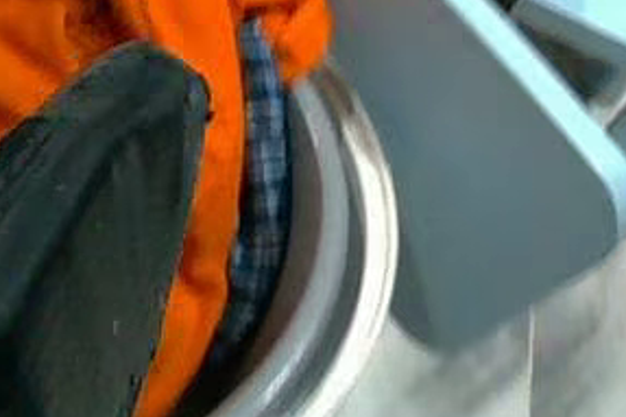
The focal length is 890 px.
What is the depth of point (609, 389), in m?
1.138
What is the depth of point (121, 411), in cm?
8.3
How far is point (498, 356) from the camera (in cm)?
110.4
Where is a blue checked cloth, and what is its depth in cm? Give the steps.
Position in the image: (265, 193)
Opposite edges: (240, 349), (272, 52)
Size in pixels = sqrt((272 - 240)^2 + (349 - 52)^2) = 299 px
Physical size ≈ 15.2 cm
Distance from the camera = focal length * physical size / size in pixels = 890 * 15.2 / 299 = 45.2 cm
